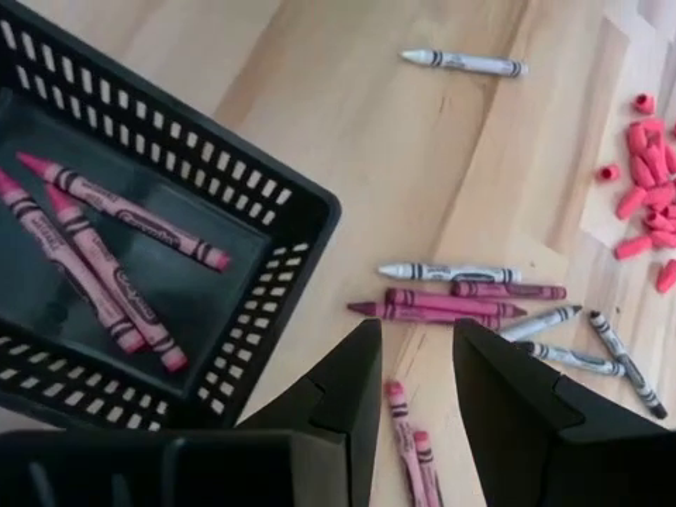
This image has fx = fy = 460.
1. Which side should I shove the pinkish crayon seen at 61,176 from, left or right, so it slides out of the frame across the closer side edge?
right
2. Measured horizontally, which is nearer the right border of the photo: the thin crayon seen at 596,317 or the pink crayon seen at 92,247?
the thin crayon
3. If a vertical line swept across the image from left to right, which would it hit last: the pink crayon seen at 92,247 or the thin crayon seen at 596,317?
the thin crayon
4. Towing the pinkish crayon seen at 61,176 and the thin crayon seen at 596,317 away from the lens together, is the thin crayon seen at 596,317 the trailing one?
no
